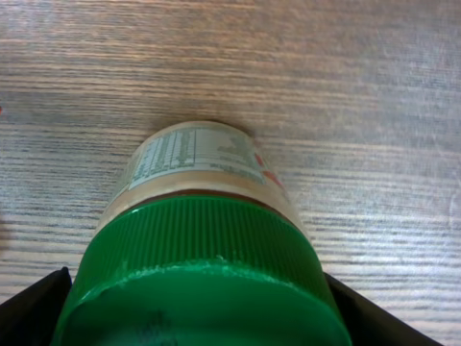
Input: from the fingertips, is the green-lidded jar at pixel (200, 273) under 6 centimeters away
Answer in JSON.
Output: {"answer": true}
